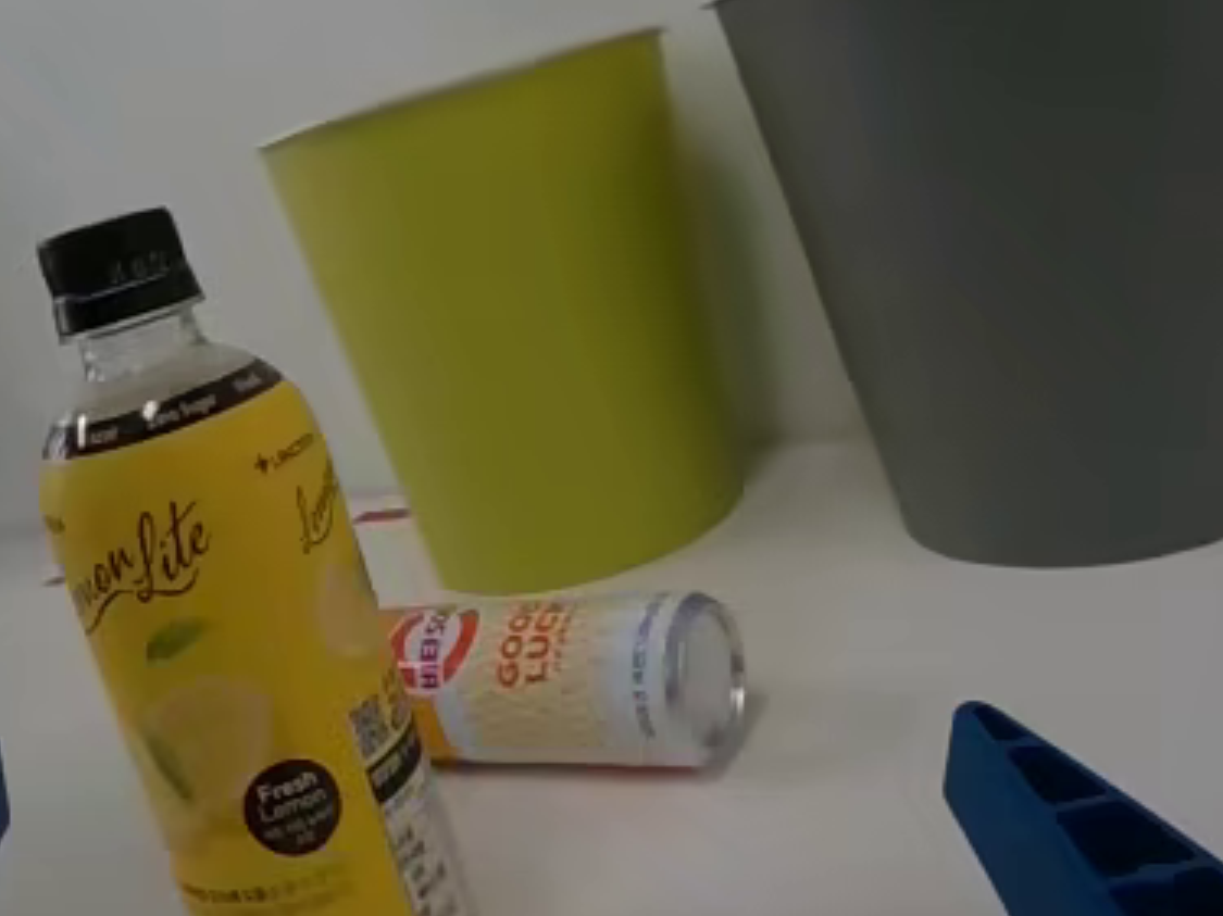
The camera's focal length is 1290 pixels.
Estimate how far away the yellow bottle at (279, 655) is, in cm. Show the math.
Actual size ≈ 6.0 cm
Edge pixels: (115, 708), (382, 622)
Size in the image = sqrt((382 - 115)^2 + (708 - 622)^2) = 281 px
Depth = focal length * actual size / size in the image = 1290 * 6.0 / 281 = 27.5 cm
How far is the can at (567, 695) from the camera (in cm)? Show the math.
Actual size ≈ 5.1 cm
Edge pixels: (567, 601), (567, 764)
Size in the image = 764 - 601 = 163 px
Depth = focal length * actual size / size in the image = 1290 * 5.1 / 163 = 40.4 cm
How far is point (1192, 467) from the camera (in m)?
0.431
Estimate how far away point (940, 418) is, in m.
0.464
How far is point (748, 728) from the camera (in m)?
0.409
